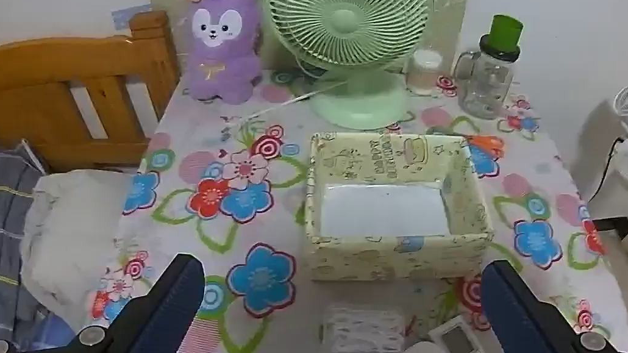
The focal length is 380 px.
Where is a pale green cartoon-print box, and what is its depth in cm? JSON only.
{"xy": [363, 160], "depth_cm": 48.3}
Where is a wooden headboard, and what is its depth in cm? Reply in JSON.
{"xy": [41, 107], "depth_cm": 70.7}
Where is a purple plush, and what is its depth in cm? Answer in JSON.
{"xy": [224, 19], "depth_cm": 57.3}
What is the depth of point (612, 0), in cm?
61.0
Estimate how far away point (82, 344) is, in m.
0.065
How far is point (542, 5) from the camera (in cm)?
63.7
